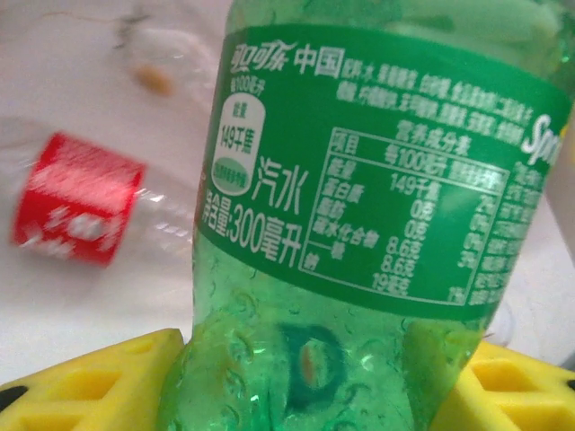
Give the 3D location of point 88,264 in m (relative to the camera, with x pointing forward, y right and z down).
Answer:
(0.210, -0.119, 0.030)

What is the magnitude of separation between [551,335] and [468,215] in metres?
0.550

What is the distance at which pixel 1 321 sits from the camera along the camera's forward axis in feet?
0.595

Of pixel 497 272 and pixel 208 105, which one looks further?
pixel 208 105

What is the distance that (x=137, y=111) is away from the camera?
0.842 ft

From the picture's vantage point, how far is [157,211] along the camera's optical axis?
0.796 feet

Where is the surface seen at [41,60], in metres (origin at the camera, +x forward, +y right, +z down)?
(0.232, -0.163, -0.102)

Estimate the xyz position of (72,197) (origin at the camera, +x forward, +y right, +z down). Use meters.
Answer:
(0.161, -0.099, -0.008)

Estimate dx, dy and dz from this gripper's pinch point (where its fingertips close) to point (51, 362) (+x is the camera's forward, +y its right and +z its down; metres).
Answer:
(0.094, -0.128, 0.044)

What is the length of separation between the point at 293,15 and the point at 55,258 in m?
0.207

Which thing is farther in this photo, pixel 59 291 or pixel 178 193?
pixel 178 193

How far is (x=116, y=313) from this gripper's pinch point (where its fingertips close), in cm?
15.8

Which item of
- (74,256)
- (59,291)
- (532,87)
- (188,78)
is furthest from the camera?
(188,78)

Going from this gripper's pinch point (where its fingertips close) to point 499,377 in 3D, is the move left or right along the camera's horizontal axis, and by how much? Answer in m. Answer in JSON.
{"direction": "right", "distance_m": 0.041}

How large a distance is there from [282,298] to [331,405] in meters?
0.019

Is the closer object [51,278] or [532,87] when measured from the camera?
[532,87]

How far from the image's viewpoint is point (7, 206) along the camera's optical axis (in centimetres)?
19.7

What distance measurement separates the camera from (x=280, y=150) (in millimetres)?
58

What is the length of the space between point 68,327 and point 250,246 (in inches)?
7.29

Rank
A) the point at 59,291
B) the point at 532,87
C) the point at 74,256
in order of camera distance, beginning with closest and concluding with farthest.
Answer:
the point at 532,87
the point at 74,256
the point at 59,291

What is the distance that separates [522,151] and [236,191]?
48 millimetres

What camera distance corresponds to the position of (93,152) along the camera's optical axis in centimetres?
17.8

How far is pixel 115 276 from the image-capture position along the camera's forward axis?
0.709 feet

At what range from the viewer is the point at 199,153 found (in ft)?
0.895

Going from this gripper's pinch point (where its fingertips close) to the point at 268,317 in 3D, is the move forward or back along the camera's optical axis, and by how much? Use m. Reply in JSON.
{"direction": "back", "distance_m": 0.032}

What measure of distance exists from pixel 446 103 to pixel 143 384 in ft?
0.239

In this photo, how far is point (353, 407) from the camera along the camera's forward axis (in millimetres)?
59
